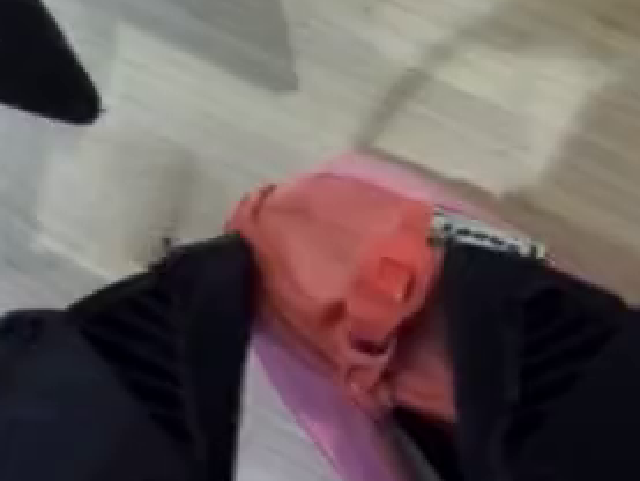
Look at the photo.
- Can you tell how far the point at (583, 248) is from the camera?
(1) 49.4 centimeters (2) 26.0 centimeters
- 2
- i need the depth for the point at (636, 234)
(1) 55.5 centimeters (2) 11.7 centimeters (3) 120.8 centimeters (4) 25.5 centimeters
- 4
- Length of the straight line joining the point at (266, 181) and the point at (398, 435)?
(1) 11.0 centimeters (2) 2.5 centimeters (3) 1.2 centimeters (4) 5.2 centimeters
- 1
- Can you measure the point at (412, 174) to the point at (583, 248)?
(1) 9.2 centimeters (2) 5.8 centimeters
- 2
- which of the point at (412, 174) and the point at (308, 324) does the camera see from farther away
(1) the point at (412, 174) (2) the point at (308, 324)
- 1
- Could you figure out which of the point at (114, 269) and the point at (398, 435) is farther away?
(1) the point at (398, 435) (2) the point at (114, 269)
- 2
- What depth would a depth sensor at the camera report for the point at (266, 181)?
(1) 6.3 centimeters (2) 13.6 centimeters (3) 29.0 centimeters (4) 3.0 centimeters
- 3
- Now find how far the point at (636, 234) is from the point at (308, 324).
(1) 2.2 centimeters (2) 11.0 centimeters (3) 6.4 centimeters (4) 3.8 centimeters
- 2
